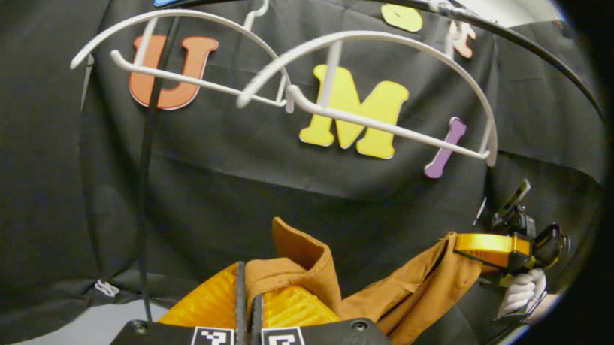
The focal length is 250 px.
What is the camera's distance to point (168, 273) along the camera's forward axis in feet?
2.706

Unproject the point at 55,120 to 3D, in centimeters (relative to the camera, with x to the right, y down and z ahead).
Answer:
(-74.7, -17.2, 41.9)

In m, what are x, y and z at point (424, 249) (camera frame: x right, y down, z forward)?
(0.530, 0.375, 0.922)

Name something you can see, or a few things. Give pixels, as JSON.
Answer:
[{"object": "brown garment", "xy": [372, 294]}]

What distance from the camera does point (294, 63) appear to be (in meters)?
0.656

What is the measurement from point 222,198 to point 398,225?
0.651 m

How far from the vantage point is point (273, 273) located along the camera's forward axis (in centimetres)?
12.4

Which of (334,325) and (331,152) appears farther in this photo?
(331,152)

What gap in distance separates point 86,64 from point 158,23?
0.966ft

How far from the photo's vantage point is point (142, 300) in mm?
830

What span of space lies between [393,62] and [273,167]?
0.564 m

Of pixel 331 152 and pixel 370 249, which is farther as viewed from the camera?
pixel 370 249

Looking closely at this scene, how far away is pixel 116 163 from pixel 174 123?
283 millimetres

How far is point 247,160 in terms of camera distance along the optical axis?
70.5 cm

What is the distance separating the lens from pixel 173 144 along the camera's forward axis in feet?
2.121

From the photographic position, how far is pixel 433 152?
31.62 inches

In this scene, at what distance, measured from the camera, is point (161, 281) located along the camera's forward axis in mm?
837
